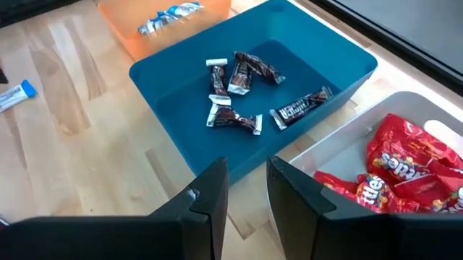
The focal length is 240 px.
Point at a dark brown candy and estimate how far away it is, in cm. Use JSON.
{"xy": [291, 112], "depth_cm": 30.9}
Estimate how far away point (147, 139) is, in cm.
31.0
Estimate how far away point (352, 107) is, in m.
0.325
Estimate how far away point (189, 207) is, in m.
0.061
